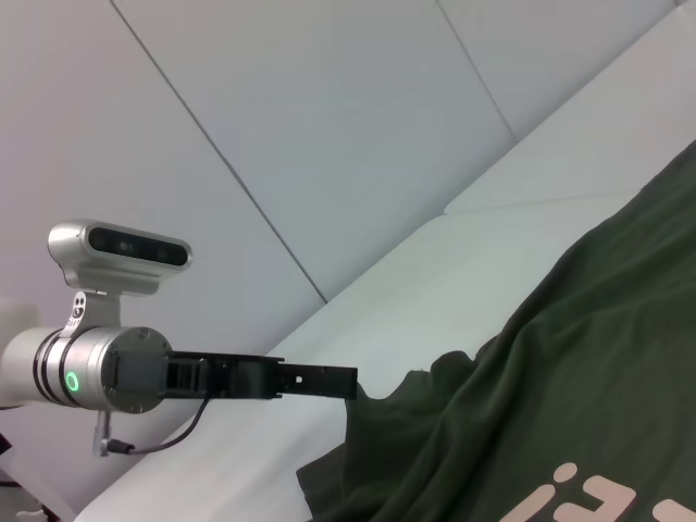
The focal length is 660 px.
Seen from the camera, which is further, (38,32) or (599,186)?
(38,32)

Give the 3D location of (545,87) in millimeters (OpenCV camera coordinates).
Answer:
(291, -269, 1011)

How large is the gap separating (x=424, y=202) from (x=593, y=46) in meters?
0.38

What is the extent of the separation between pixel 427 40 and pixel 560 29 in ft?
0.75

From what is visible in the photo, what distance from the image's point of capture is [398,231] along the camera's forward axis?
0.93 meters

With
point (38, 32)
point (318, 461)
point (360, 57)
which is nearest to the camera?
point (318, 461)

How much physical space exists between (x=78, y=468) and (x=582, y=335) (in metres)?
0.64

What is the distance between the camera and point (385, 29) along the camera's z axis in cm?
90.6

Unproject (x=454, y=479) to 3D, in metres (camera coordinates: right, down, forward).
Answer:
(0.055, 0.118, 0.365)

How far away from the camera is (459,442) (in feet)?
1.27

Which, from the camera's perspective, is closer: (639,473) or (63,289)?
(639,473)

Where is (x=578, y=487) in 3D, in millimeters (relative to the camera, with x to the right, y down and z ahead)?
(105, 105, 312)

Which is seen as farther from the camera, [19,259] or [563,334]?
[19,259]

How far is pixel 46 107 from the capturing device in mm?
755

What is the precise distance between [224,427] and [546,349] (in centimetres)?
40.1

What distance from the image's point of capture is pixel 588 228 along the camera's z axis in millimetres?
583

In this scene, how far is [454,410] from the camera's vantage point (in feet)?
1.40

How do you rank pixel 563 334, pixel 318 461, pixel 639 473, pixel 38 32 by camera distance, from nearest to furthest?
pixel 639 473, pixel 563 334, pixel 318 461, pixel 38 32

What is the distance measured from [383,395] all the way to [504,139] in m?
0.57

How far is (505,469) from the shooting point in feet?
1.14

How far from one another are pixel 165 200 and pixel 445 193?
392mm

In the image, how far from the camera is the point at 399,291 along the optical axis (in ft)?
2.42

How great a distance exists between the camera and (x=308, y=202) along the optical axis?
0.88m
